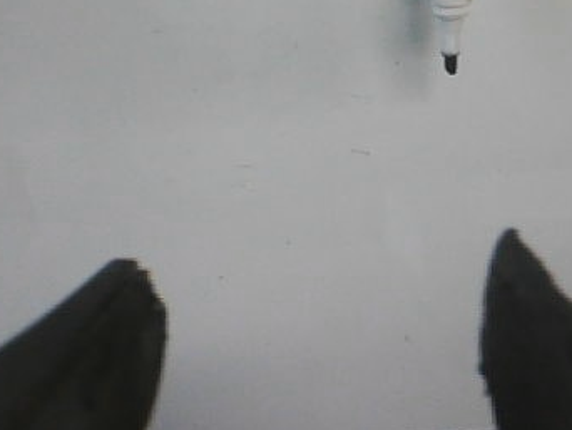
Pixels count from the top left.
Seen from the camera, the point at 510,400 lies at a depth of 10.6 cm.
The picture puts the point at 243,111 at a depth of 32.2 cm.
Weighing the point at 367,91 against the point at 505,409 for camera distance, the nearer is the point at 505,409.
